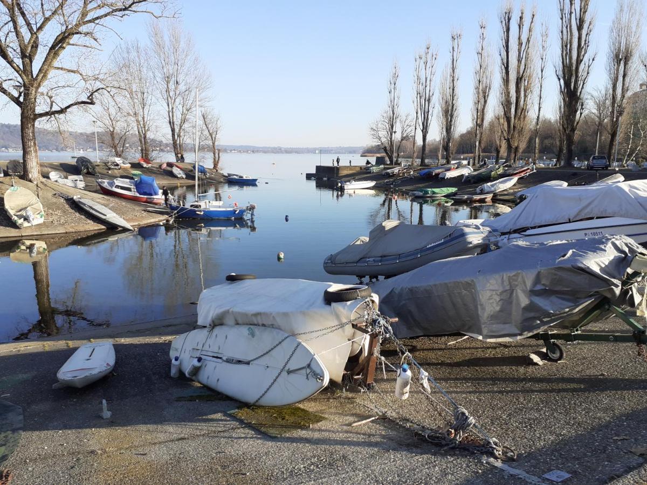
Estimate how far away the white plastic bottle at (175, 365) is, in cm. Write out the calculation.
Opposite edges: (175, 355), (174, 378)
True size ≈ 41.3 cm
Apparent size = √((175 - 174)² + (378 - 355)²) = 23 px
Focal length ≈ 510 px
Distance = focal length × true size / apparent size = 510 × 41.3 / 23 = 915.8 cm
